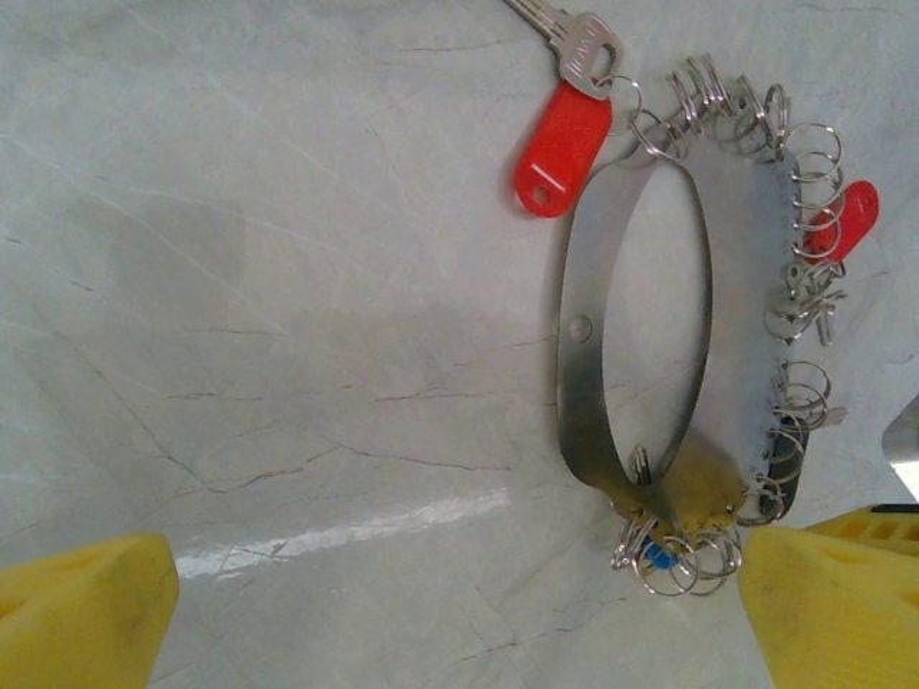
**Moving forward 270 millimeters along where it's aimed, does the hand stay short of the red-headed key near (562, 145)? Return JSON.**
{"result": false}

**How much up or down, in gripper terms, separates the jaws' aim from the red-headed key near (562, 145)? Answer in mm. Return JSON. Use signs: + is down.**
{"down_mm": -52}

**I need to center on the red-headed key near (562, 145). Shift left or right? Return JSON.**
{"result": "right"}

